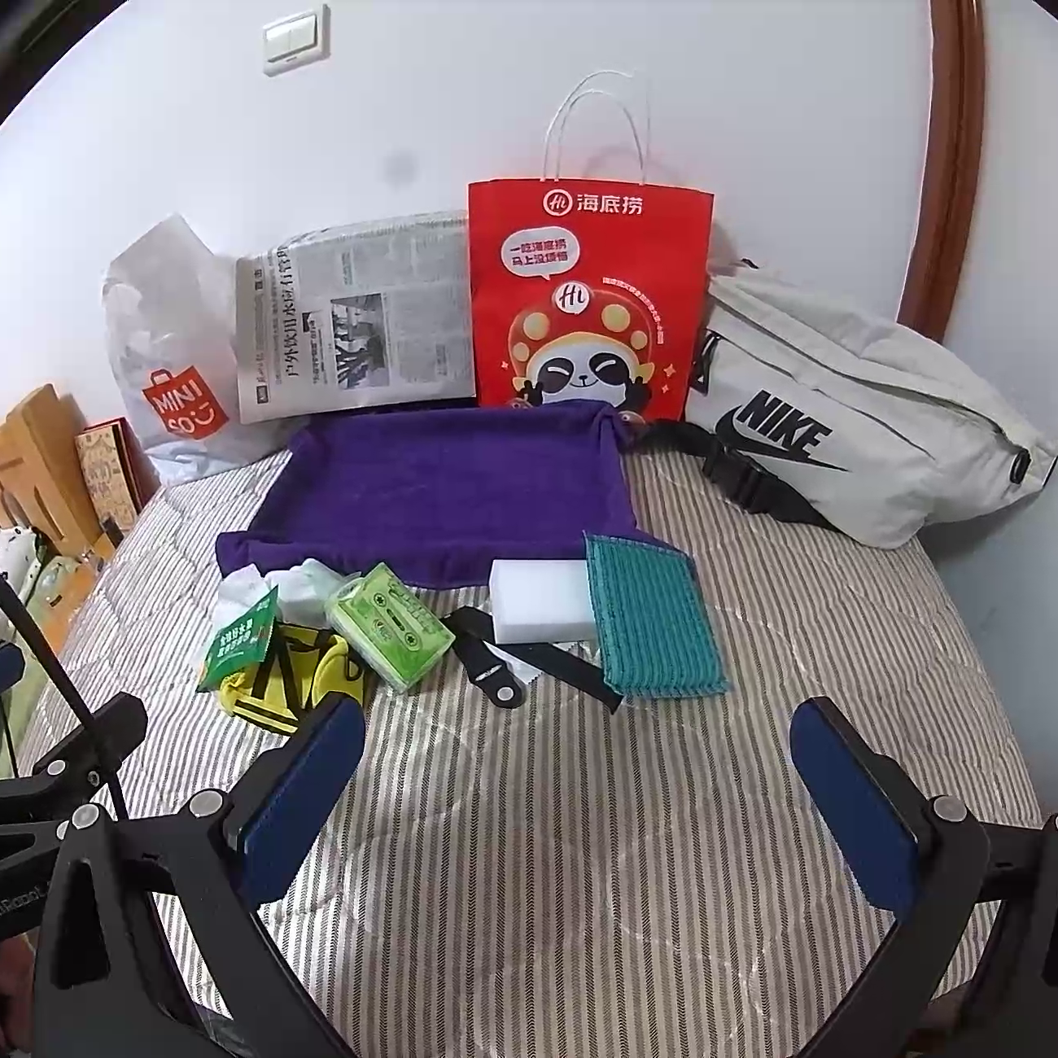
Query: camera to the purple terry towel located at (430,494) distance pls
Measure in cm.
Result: about 45.8 centimeters
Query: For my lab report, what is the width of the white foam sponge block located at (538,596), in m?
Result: about 0.066 meters
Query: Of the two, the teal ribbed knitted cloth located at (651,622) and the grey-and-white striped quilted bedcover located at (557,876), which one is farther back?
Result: the teal ribbed knitted cloth
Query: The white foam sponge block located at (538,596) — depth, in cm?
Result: about 33.1 centimeters
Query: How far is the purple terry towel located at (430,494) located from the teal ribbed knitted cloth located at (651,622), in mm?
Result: about 253 millimeters
